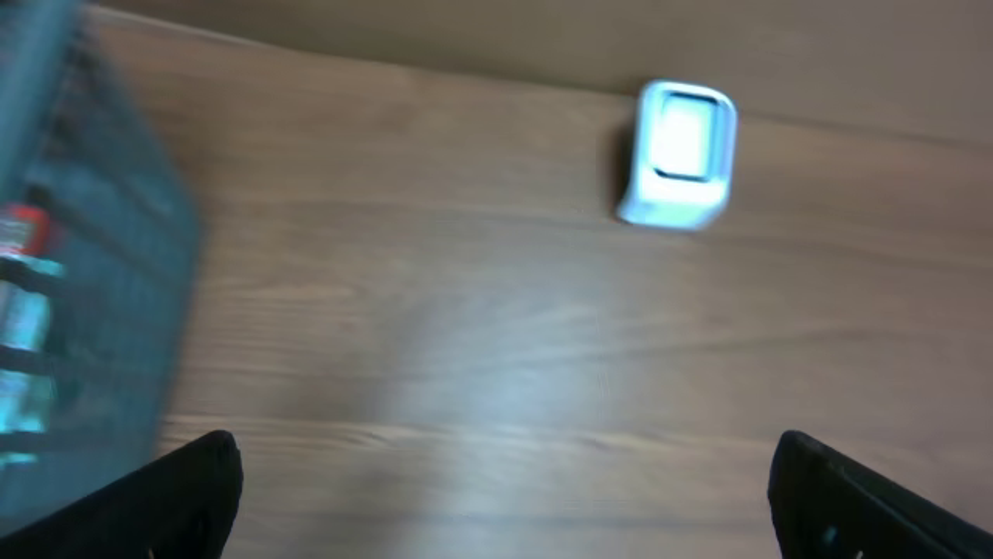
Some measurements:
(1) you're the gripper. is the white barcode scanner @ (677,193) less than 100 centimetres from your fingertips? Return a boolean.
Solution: true
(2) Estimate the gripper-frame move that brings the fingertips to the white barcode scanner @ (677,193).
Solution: right by 17.2 centimetres; down by 6.5 centimetres; forward by 40.2 centimetres
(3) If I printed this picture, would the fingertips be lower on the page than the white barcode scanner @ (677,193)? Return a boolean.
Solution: true
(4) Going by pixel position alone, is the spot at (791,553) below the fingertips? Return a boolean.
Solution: true
